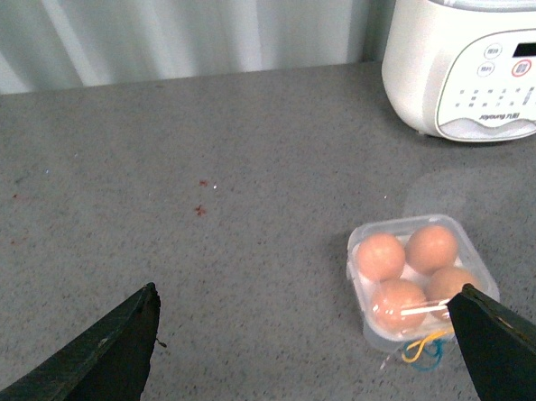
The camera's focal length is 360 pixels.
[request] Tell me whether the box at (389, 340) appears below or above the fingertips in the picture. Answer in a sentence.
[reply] The box at (389, 340) appears below the fingertips in the picture.
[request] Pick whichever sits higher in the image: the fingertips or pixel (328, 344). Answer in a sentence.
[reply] The fingertips are higher in the image.
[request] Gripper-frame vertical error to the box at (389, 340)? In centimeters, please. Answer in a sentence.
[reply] For the arm to point straight at the box at (389, 340), its up/down shift in the tool frame is 14.9 centimeters down.
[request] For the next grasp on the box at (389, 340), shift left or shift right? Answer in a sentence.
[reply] The side of the gripper that the box at (389, 340) is on is the right.
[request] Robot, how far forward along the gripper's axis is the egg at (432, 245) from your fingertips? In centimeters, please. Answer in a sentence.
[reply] For the fingertips to be even with the egg at (432, 245), the arm must advance 17.4 centimeters.
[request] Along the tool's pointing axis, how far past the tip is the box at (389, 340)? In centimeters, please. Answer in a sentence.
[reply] Projected onto the approach axis, the distance from the fingertips to the box at (389, 340) comes to 11.7 centimeters.
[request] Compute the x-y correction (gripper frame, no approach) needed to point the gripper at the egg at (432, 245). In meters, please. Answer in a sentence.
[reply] The sideways and vertical offset from the gripper's axis to the egg at (432, 245) is 0.128 meters to the right and 0.099 meters down.
